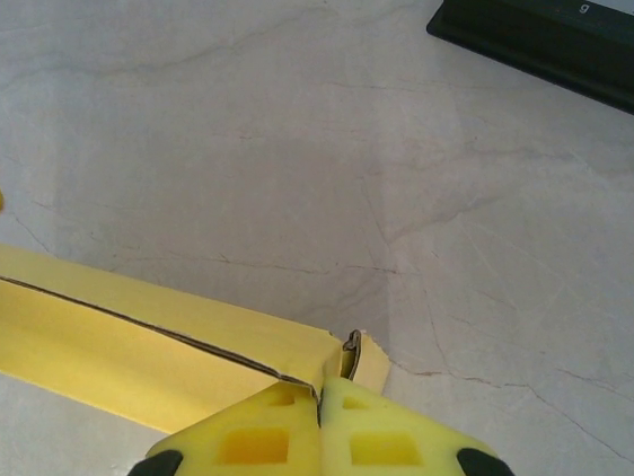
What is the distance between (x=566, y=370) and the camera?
207 mm

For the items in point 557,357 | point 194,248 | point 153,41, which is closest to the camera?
point 557,357

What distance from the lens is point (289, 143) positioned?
272 mm

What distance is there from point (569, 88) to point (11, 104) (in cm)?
38.3

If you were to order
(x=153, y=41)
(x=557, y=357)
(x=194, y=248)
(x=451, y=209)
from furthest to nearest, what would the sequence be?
(x=153, y=41) → (x=194, y=248) → (x=451, y=209) → (x=557, y=357)

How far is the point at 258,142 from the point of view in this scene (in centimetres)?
27.7

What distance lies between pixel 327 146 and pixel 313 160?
1.3 centimetres

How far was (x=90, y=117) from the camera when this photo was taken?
311mm

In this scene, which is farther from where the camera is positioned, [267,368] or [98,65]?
[98,65]

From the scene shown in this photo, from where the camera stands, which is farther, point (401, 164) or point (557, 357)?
point (401, 164)

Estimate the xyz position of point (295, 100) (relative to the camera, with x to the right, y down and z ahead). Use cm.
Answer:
(-1.4, -8.7, 28.0)

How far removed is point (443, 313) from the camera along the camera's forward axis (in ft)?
0.74

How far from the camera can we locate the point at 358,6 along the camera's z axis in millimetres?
290

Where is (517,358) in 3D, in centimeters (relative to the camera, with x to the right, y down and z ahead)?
(9.6, 5.8, 21.3)

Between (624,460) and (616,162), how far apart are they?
0.14 m

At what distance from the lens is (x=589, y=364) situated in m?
0.21

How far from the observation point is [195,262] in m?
0.26

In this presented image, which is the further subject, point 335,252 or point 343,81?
point 343,81

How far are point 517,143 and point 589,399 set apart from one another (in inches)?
5.22

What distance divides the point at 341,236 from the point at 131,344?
152mm

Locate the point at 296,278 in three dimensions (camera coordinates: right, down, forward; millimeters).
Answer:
(-12, 22, 247)

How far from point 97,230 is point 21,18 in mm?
216

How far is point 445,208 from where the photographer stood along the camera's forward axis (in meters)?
0.24
